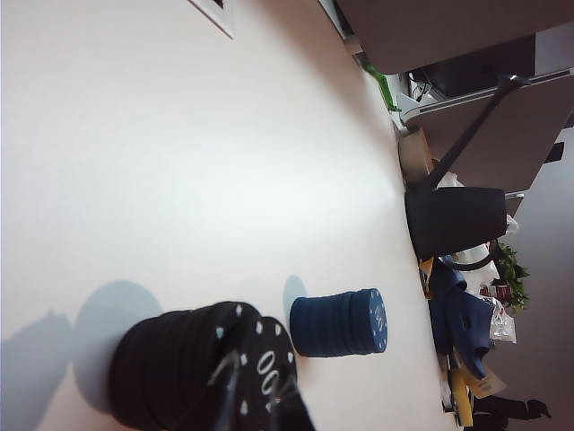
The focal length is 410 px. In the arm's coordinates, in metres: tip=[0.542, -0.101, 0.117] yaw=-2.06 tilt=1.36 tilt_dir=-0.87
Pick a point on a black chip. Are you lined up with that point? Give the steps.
Black chip: at (259, 347)
Going straight down, the gripper lands at: (66, 405)
Gap right in the image ≈ 0.020 m
Gap up in the image ≈ 0.016 m
Image right, in the arm's axes = (cos(yaw), sin(yaw)) = (cos(-2.06), sin(-2.06)) = (-0.470, -0.883)
Image up, in the arm's axes = (-sin(yaw), cos(yaw)) = (0.883, -0.470)
Move = gap right × image right + gap up × image up = 0.020 × (-0.470, -0.883) + 0.016 × (0.883, -0.470) = (0.005, -0.025) m
New position = tip + move = (0.542, -0.101) + (0.005, -0.025) = (0.547, -0.126) m
Distance to move = √(0.005² + (-0.025)²) = 0.025 m
Lined up (within 0.02 m)? 0.025 ≥ 0.02, so no
